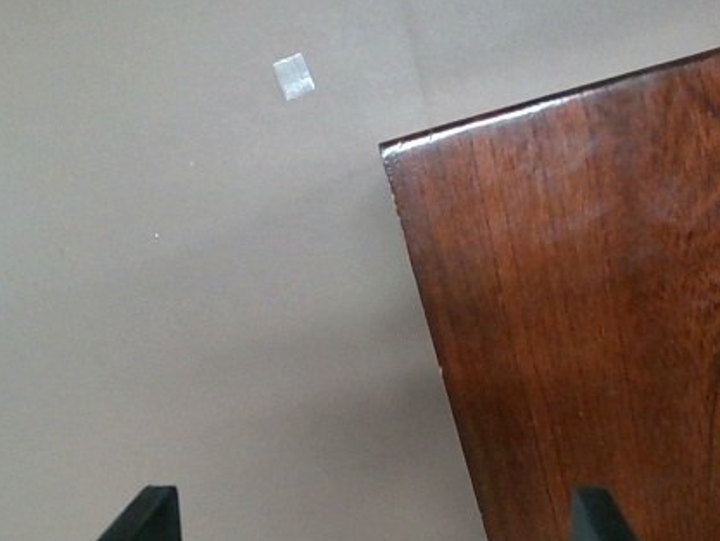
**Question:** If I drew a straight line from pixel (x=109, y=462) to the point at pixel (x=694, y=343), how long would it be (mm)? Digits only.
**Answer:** 472

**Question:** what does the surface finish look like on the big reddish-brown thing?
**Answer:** It has a glossy finish with darker wood grain streaks running through it.

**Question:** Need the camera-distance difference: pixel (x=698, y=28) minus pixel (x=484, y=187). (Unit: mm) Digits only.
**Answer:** 174

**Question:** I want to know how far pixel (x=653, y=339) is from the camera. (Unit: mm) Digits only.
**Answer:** 316

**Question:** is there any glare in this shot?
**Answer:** Yes, there's a bright reflection along the top edge of the brown wooden piece near its corner.

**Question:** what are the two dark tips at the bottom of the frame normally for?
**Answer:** Gripping and picking up objects

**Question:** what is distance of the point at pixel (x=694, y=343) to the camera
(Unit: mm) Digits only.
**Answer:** 315

